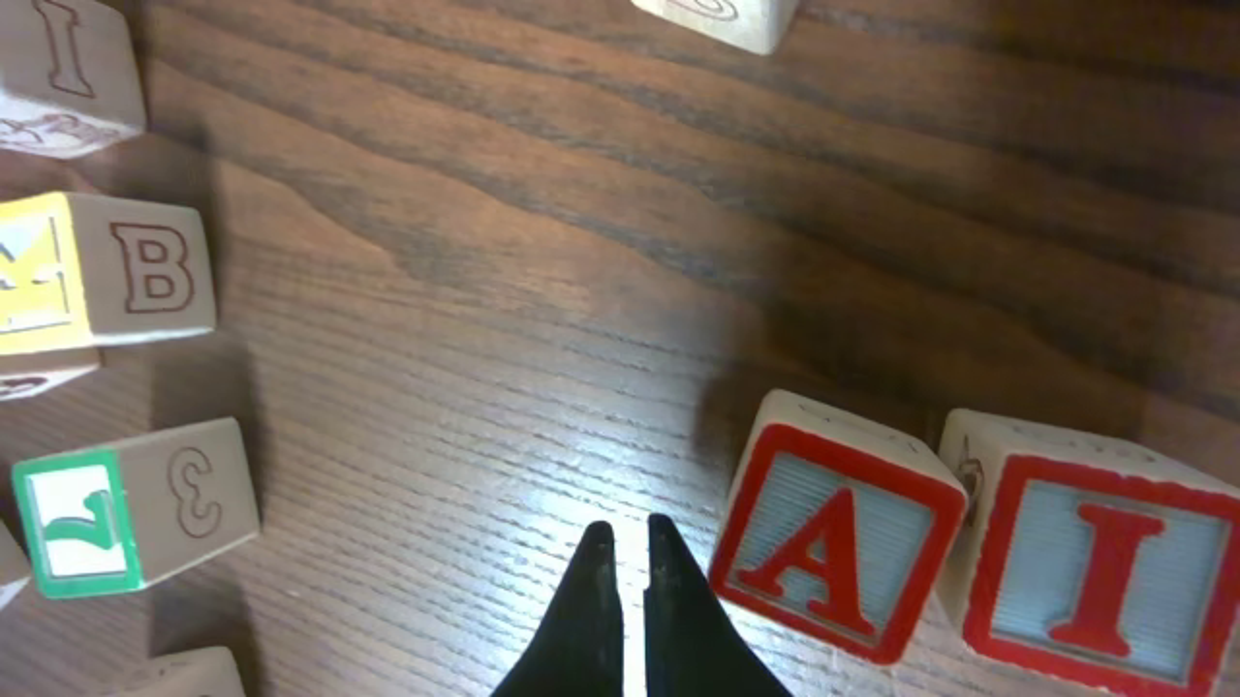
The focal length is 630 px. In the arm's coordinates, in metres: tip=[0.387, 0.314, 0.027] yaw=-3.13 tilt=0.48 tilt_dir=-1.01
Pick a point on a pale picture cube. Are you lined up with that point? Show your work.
Pale picture cube: at (136, 504)
Going straight down, the gripper lands at: (657, 514)
Gap right in the image ≈ -0.103 m
Gap up in the image ≈ 0.001 m
Image right, in the arm's axes = (cos(yaw), sin(yaw)) = (cos(-3.13), sin(-3.13)) = (-1.000, -0.012)
Image up, in the arm's axes = (-sin(yaw), cos(yaw)) = (0.012, -1.000)
Move = gap right * image right + gap up * image up = -0.103 * (-1.000, -0.012) + 0.001 * (0.012, -1.000) = (0.103, 0.000) m
Target = tip + move = (0.387, 0.314) + (0.103, 0.000) = (0.490, 0.314) m
Distance to move = sqrt(0.103^2 + 0.000^2) = 0.103 m
Lined up (within 0.02 m)? 0.103 >= 0.02, so no
